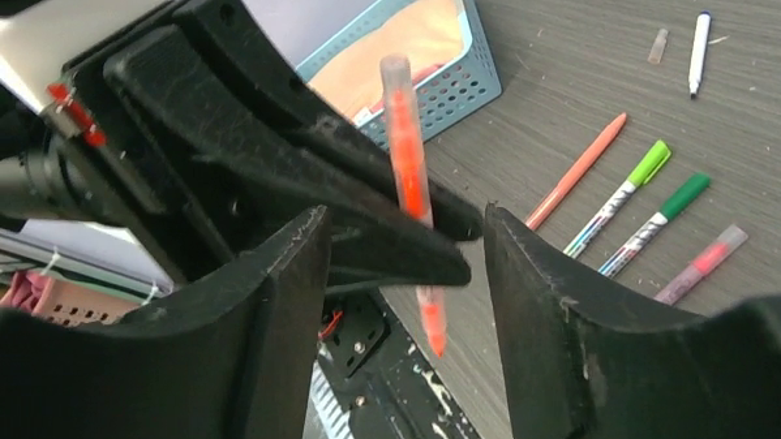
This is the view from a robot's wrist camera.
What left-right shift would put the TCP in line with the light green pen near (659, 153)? right by 0.199 meters
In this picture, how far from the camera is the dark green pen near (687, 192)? about 0.375 meters
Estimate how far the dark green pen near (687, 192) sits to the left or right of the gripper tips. right by 0.206 meters
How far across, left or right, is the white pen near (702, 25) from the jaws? right by 0.253 meters
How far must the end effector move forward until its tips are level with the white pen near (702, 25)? about 0.281 meters
